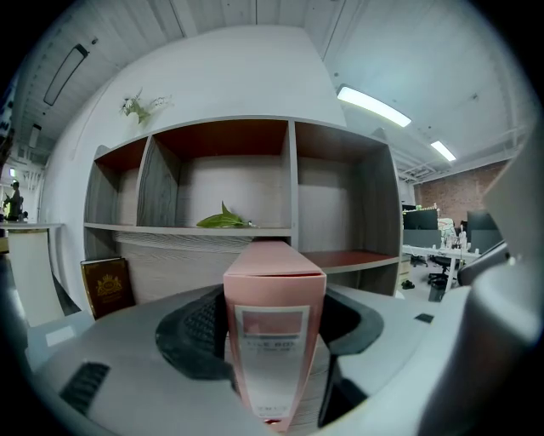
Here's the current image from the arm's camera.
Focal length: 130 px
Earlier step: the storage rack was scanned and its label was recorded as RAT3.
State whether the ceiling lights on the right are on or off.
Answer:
The ceiling lights on the right are on.
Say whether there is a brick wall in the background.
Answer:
Yes, there is.
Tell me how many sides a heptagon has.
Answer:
Seven sides.
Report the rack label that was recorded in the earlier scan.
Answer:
The recorded rack label was RAT3.
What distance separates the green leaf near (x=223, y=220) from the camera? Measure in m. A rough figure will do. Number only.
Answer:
0.24
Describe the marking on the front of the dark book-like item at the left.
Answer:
It has a gold-coloured emblem on its dark front.
